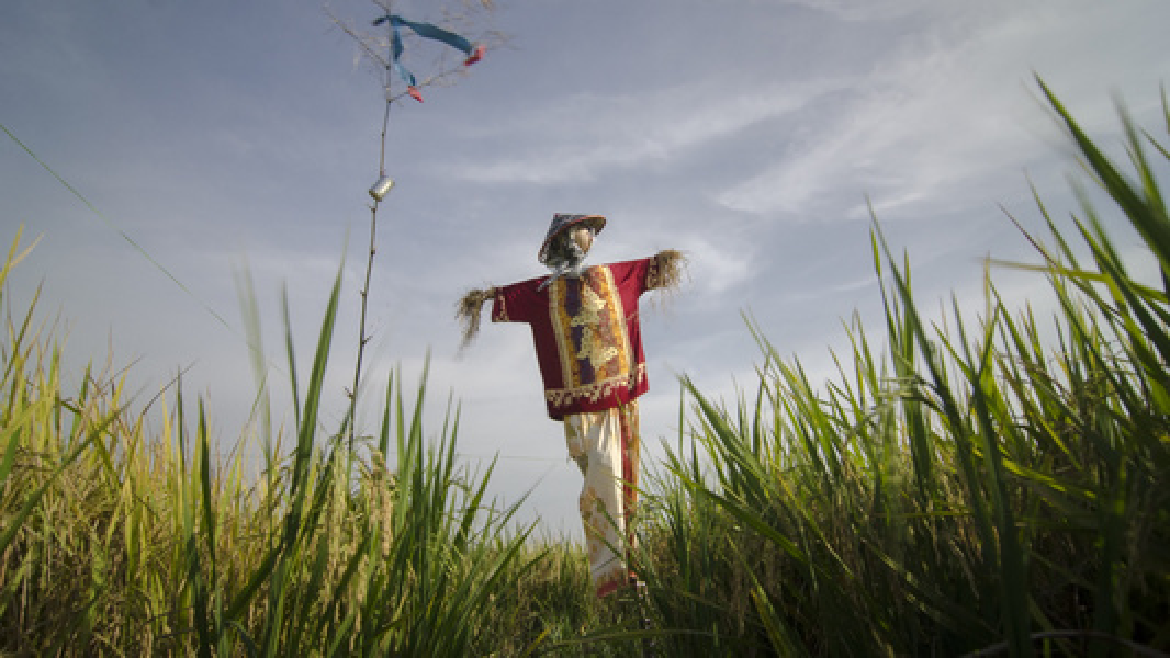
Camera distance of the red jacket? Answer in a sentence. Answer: That's 4.09 m.
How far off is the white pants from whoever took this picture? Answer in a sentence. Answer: The depth is 3.87 m.
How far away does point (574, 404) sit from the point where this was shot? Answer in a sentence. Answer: Its depth is about 4.02 m.
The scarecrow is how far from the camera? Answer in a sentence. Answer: I'd estimate 4.03 m.
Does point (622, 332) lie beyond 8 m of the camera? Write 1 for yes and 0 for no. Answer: 0
